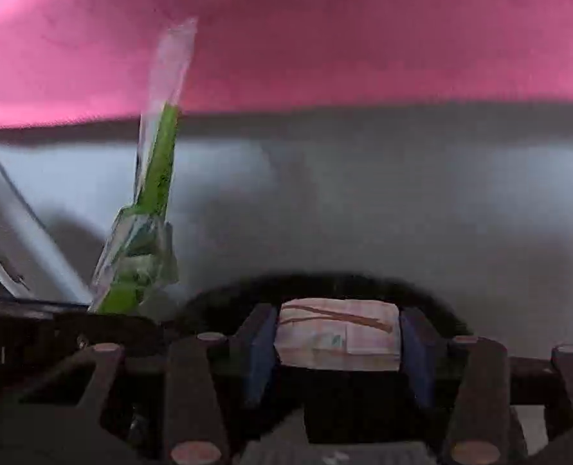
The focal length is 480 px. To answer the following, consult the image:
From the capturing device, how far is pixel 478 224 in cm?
27.2

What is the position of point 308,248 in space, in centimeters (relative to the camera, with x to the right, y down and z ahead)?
(1.6, 1.1, 35.1)

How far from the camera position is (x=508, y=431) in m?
0.061

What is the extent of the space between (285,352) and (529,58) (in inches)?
4.84

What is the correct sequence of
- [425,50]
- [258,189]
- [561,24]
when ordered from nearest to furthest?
1. [561,24]
2. [425,50]
3. [258,189]

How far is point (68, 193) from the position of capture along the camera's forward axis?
43.9 centimetres

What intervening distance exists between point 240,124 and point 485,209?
15.4 centimetres

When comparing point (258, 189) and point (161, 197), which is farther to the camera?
point (258, 189)

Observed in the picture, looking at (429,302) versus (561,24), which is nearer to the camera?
(561,24)

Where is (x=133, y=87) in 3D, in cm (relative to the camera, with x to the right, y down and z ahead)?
(-7.8, -7.1, 22.4)

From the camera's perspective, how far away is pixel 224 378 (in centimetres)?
9.2

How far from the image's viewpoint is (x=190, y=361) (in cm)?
8.7

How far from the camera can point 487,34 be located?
14.1 centimetres

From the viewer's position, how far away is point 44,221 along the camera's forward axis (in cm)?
51.8

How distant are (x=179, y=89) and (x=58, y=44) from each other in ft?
0.280

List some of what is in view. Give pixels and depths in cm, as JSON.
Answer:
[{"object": "small folded paper packet", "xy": [339, 335], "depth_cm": 12.9}]

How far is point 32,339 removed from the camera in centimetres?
11.5

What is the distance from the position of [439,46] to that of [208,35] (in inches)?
3.75
